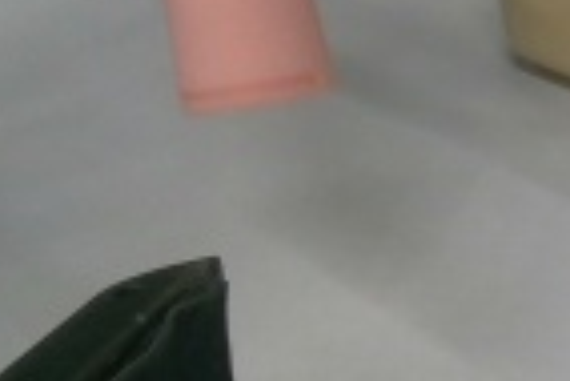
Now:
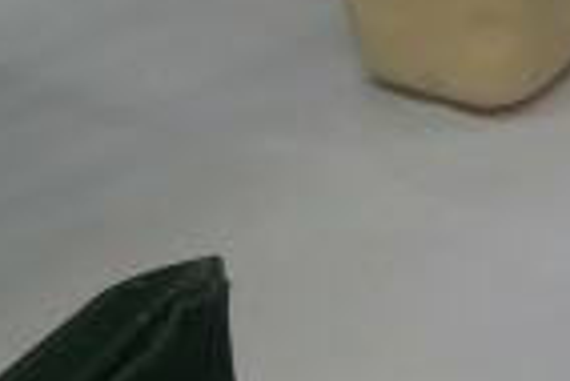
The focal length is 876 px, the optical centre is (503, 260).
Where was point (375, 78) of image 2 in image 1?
[520, 59]
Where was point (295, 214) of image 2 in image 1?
[440, 224]
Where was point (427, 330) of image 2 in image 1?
out of view
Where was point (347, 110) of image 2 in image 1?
[491, 96]
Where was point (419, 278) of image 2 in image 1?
out of view
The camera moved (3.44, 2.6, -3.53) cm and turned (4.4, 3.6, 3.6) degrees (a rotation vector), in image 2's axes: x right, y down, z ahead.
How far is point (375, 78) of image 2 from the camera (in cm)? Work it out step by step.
Same point in image 1: (520, 59)
Lens distortion: small
With the camera's turn undone = (520, 59) rotated by (-4.4, -3.6, -3.6) degrees = (455, 130)
Parallax in x = 455 - 375 = 80 px
Pixels from centre = 455 - 503 = -48 px
Depth = (focal length · move right - pixels from centre · move ahead) / parallax = (876 · 3.44 - (-48) · (-3.53)) / 80 = (3013.44 - 169.44) / 80 = 2844 / 80 = 35.5 cm
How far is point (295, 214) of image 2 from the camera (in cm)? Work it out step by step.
Same point in image 1: (440, 224)
Lens distortion: small
With the camera's turn undone = (440, 224) rotated by (-4.4, -3.6, -3.6) degrees = (384, 297)
Parallax in x = 384 - 295 = 89 px
Pixels from centre = 384 - 503 = -119 px
Depth = (focal length · move right - pixels from centre · move ahead) / parallax = (876 · 3.44 - (-119) · (-3.53)) / 89 = (3013.44 - 420.07) / 89 = 2593.37 / 89 = 29.1 cm
